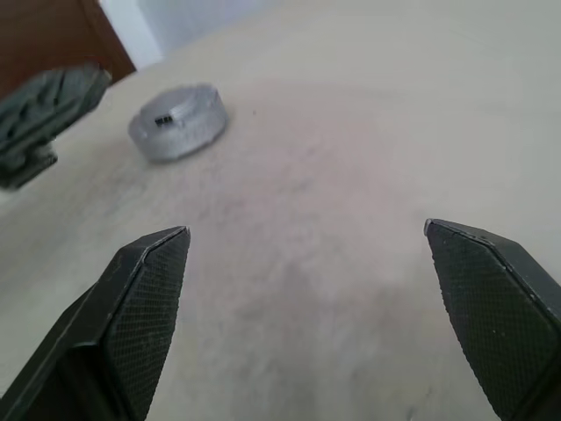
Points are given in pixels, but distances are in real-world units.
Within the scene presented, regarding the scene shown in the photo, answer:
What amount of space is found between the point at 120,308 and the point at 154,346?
17mm

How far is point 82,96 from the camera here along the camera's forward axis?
0.756 feet

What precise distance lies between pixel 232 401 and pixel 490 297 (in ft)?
0.40

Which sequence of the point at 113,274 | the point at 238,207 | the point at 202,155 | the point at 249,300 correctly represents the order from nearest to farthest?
the point at 113,274 → the point at 249,300 → the point at 238,207 → the point at 202,155

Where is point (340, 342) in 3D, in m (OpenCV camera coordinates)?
(0.026, 0.058, 0.152)

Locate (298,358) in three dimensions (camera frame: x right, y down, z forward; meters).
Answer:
(0.008, 0.066, 0.154)

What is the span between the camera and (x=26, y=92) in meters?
0.22

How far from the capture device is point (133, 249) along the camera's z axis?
7.6 cm

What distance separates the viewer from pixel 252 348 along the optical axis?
166 millimetres

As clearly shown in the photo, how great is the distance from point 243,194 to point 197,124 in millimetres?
102

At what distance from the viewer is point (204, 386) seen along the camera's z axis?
0.523ft

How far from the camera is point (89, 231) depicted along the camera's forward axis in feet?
0.99

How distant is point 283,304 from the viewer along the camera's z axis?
17.9 cm

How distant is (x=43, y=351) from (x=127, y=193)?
295 millimetres

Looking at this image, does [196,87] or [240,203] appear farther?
[196,87]

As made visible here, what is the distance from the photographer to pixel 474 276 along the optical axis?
78 mm

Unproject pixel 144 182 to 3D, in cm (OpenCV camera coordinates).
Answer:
(-13.2, -2.7, 33.3)

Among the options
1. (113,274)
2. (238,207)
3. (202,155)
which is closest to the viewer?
(113,274)

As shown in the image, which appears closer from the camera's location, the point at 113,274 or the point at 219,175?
the point at 113,274

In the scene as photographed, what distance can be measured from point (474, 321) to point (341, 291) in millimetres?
97

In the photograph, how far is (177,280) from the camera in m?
0.09

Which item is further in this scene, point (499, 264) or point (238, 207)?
point (238, 207)

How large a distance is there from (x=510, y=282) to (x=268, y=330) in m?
0.12
